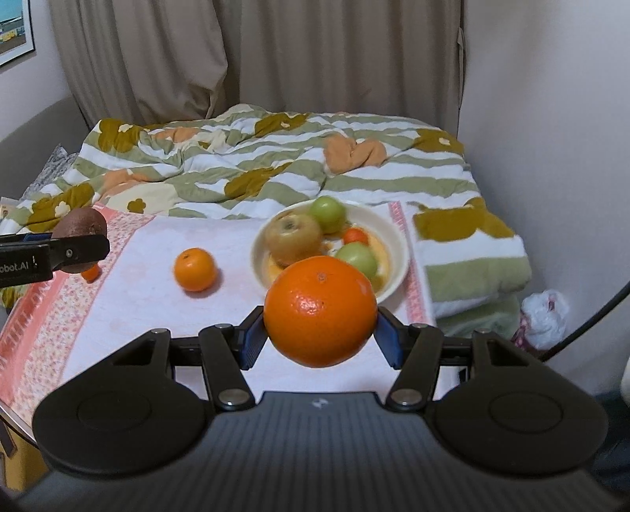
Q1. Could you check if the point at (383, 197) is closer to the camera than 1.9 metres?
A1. Yep.

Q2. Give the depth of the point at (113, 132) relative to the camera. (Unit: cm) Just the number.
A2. 98.9

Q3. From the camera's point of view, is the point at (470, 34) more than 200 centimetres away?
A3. Nope.

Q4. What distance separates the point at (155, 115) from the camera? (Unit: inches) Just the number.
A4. 51.0

